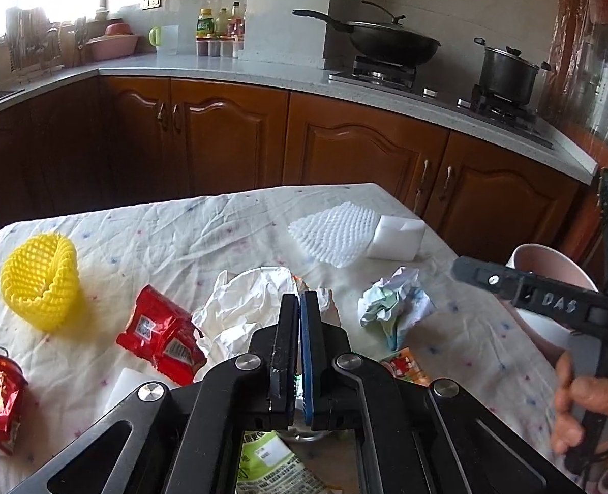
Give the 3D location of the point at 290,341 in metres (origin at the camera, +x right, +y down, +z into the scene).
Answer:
(-0.004, 0.029, 0.093)

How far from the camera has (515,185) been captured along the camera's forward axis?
0.715 meters

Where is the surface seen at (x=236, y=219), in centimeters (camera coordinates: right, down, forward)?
(-9.1, -3.7, 41.7)

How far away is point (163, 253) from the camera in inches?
13.71

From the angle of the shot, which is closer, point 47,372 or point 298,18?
point 47,372

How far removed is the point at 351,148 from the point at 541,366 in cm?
71.9

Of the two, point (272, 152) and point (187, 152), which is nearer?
point (272, 152)

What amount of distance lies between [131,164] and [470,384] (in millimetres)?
1362

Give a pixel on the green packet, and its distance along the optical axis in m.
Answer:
(280,488), 0.145 m

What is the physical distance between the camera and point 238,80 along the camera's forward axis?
822 millimetres

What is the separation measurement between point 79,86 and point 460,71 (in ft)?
5.129

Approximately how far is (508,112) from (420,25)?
51.3 cm

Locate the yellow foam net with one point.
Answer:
[41,284]

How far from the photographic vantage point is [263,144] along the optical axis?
92.2cm

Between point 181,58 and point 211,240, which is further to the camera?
point 181,58

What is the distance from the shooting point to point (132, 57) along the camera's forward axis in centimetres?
119.4

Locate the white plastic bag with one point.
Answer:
[249, 299]

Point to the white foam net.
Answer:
(336,233)

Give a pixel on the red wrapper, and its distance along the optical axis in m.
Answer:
(160, 340), 0.211 m

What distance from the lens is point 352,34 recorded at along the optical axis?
0.806 m

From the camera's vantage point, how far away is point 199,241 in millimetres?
373

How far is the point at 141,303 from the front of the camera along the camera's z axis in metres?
0.224
